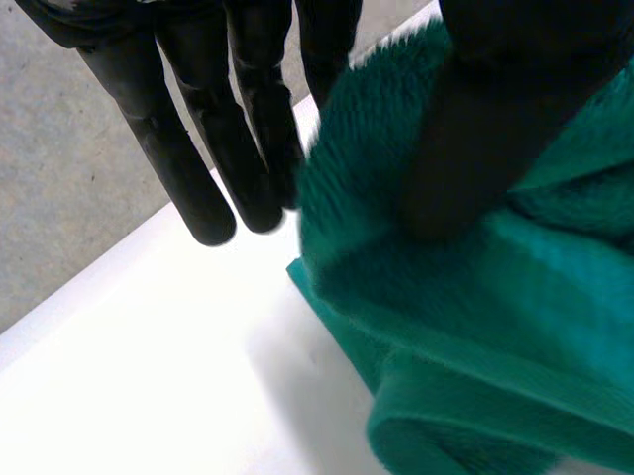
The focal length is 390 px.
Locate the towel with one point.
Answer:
[495,317]

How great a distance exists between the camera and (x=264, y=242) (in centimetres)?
34.8

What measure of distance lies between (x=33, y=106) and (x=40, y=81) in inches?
1.39

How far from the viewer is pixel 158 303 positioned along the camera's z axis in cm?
36.9

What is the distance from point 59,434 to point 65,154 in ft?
1.409

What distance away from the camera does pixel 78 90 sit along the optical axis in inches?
21.84

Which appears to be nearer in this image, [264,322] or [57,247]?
[264,322]

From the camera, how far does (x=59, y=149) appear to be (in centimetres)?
56.2

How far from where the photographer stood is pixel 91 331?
1.321 feet

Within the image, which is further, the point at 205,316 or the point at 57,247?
the point at 57,247

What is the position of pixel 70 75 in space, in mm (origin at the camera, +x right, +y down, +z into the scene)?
(-350, -234, 546)

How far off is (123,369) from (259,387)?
6.06 inches

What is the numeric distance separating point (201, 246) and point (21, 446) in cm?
22.1

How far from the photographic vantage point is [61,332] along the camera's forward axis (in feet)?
1.457

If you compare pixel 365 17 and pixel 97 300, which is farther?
pixel 365 17

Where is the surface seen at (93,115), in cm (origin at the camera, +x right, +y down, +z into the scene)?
(-33.2, -18.6, 57.1)

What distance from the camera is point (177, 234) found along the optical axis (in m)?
0.493

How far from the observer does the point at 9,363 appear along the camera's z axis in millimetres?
461
